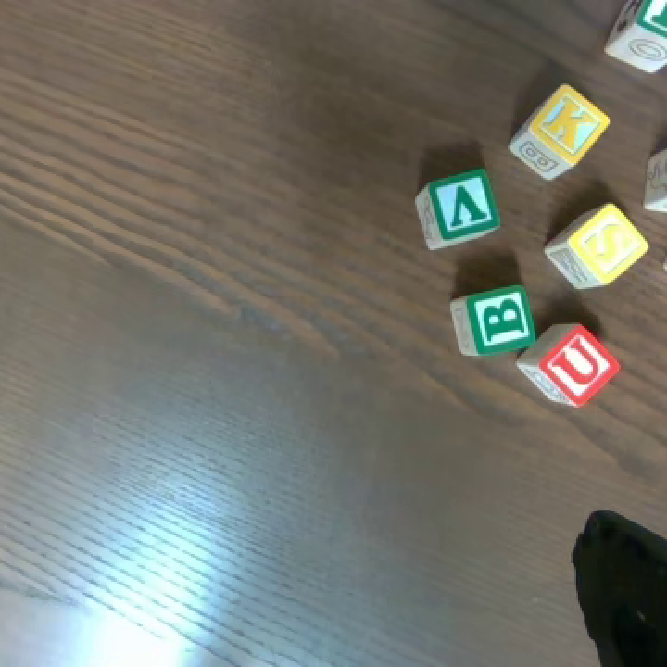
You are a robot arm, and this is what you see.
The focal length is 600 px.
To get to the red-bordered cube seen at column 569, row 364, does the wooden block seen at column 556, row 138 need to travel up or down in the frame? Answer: Down
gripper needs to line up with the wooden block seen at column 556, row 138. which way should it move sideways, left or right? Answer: Right
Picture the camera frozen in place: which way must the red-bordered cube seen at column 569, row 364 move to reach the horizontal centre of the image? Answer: Left
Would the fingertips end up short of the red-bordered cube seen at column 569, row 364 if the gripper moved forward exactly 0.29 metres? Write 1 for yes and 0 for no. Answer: 0
